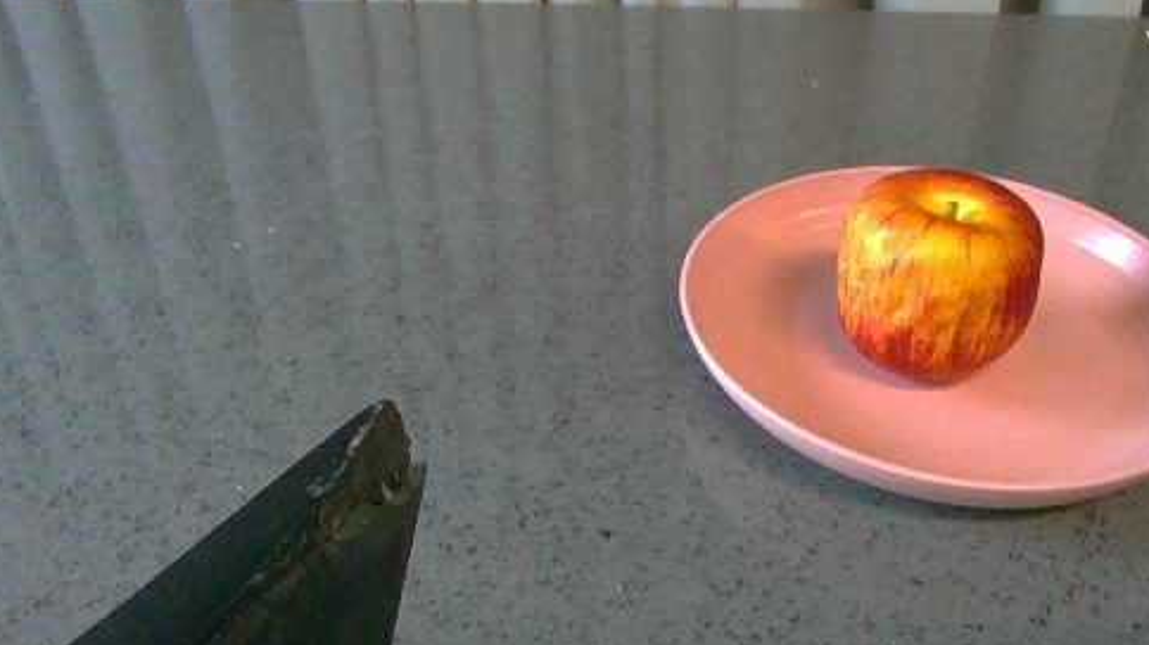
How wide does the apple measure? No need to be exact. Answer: 6 cm
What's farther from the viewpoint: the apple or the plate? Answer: the plate
